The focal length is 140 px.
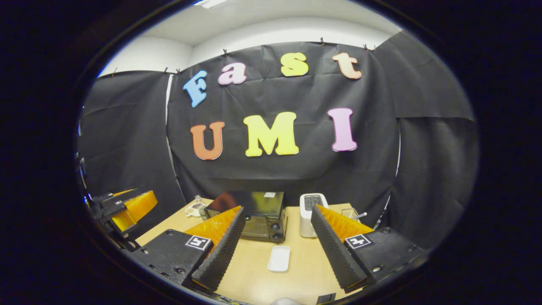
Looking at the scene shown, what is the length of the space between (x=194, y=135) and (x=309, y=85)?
952mm

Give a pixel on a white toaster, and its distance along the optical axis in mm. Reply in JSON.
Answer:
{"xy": [307, 214], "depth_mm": 467}

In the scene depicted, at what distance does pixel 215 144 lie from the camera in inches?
36.48

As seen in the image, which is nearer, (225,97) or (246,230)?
(246,230)

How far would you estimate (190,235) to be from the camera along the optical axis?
0.217 ft

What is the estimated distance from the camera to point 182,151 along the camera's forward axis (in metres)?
0.983

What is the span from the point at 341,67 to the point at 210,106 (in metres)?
1.025

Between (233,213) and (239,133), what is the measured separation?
82.5 cm

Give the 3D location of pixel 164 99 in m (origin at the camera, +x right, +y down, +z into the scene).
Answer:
(-0.999, -0.589, 0.849)

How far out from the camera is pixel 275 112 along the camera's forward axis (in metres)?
0.841

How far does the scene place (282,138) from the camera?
2.815 feet

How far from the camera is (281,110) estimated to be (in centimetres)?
83.1

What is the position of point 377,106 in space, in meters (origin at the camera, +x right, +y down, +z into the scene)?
(0.705, -0.371, 0.649)

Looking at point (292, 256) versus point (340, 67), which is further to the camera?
point (340, 67)

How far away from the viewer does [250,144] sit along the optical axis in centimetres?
89.8

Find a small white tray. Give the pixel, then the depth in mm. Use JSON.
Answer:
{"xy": [279, 258], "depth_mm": 379}

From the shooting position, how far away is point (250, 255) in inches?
16.50

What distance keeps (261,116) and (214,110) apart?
14.50 inches

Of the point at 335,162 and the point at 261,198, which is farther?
the point at 335,162
